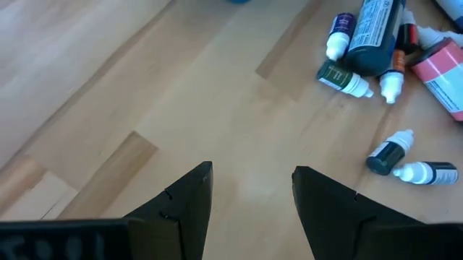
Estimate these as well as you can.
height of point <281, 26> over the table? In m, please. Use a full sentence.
Relative to the table, the height of point <281, 26> is 0.000 metres.

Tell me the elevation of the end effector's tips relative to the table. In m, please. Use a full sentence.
The fingertips are 0.065 metres off the table.

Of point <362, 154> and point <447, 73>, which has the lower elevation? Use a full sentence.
Of point <362, 154> and point <447, 73>, point <362, 154> is lower.

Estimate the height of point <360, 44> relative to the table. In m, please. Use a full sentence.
Relative to the table, the height of point <360, 44> is 0.027 metres.

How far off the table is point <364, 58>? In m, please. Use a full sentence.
Relative to the table, the height of point <364, 58> is 0.022 metres.

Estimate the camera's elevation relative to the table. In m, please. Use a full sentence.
The camera is 0.173 metres above the table.

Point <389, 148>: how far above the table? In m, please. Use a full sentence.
Measured up from the table, point <389, 148> is at 0.016 metres.

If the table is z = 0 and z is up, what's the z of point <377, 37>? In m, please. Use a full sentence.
Measured up from the table, point <377, 37> is at 0.033 metres.

